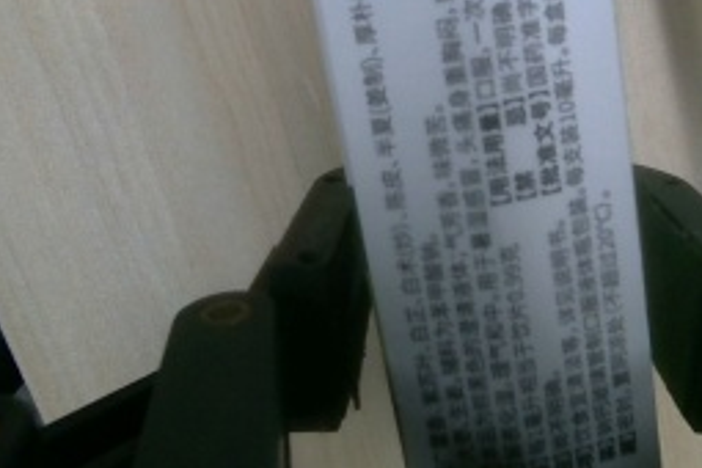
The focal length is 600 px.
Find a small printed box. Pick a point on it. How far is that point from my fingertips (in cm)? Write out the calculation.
Where the fingertips would meet: at (486, 202), depth ≈ 11.2 cm
Small printed box: at (485, 180), depth ≈ 5.7 cm
Forward = object depth − fingertip depth = 5.7 − 11.2 = -5.5 cm
Right of the fingertips ≈ -0.4 cm
Down from the fingertips ≈ -0.5 cm
Total distance = √(forward² + right² + down²) = √((-5.5)² + (-0.4)² + (-0.5)²) = 5.5 cm
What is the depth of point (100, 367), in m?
0.16
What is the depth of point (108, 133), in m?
0.15
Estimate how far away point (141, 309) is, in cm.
15.6
